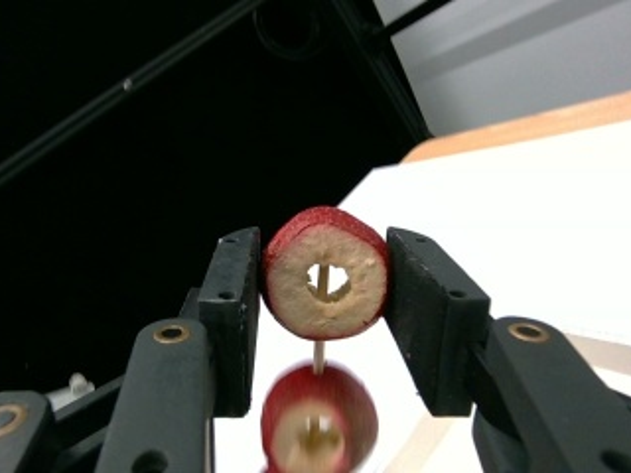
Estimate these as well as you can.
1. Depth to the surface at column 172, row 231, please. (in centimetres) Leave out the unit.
121.9
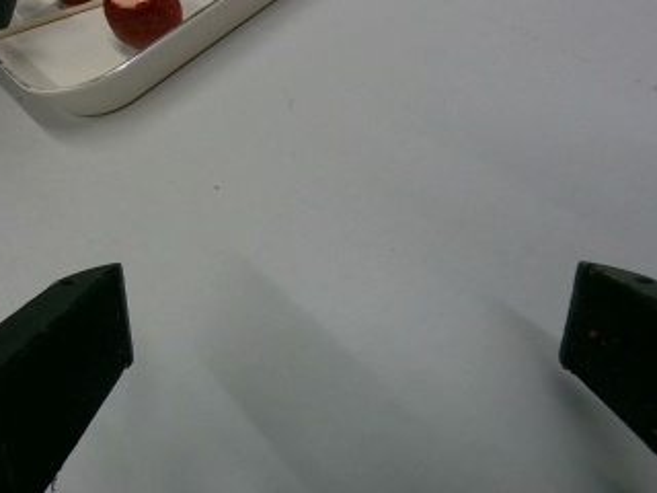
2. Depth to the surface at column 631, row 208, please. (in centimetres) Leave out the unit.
12.3
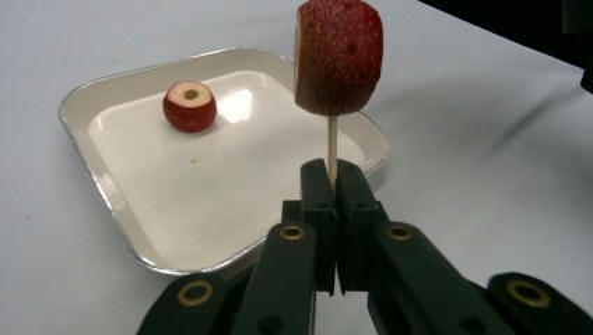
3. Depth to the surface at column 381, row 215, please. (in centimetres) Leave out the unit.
7.7
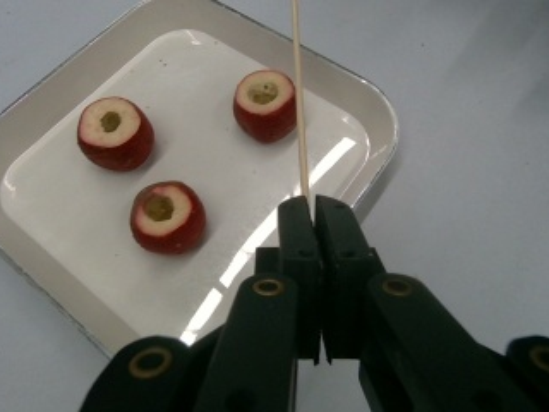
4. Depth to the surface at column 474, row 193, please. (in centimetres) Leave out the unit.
16.5
